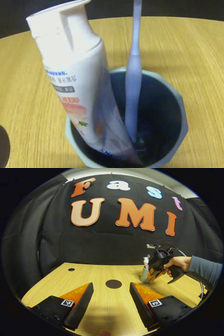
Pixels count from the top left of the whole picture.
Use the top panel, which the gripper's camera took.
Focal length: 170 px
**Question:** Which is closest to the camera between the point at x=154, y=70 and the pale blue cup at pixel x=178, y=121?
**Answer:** That would be the pale blue cup at pixel x=178, y=121.

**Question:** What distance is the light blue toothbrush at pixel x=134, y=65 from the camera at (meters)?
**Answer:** I'd estimate 0.121 meters.

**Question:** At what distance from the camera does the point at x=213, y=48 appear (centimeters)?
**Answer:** Somewhere near 28.2 centimeters.

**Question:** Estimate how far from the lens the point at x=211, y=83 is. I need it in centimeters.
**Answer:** Estimated at 23.5 centimeters.

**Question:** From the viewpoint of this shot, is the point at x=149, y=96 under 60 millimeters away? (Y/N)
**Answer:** N

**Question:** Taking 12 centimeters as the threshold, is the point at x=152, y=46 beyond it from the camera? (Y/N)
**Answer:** Y

